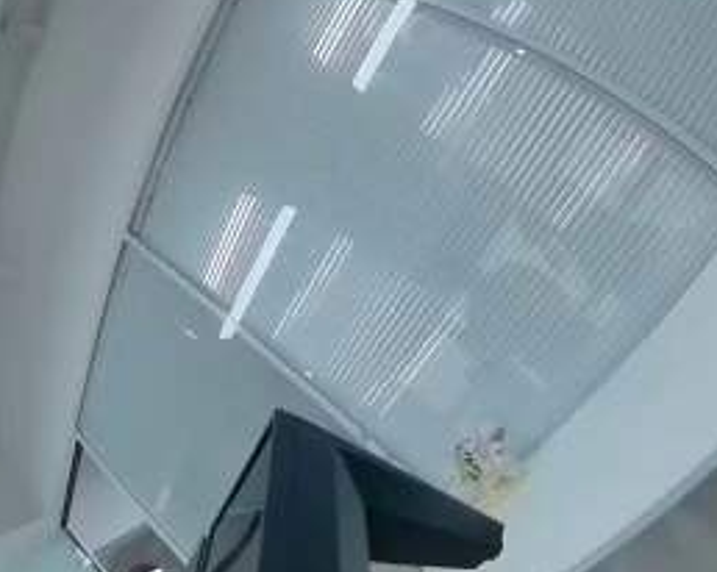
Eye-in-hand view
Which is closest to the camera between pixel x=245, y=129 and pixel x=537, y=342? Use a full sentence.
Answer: Comparing pixel x=245, y=129 and pixel x=537, y=342, the smaller distance from the camera belongs to pixel x=537, y=342.
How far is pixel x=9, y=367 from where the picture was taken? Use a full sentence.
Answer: Pixel x=9, y=367 appears at a camera distance of 1802 millimeters.
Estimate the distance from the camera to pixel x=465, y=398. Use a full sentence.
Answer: The distance between the camera and pixel x=465, y=398 comes out to 1035 millimeters.
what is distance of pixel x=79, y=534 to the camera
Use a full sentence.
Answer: From where the picture was taken, pixel x=79, y=534 is about 1755 millimeters away.
